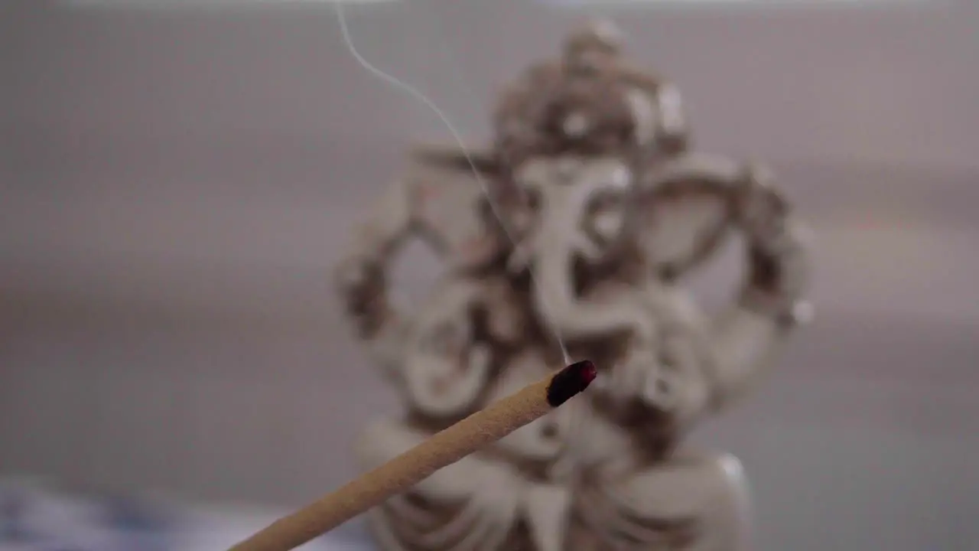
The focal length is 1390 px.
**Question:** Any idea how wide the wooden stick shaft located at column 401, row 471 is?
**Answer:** approx. 0.4 cm

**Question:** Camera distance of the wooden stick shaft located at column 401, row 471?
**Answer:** approx. 16.2 cm

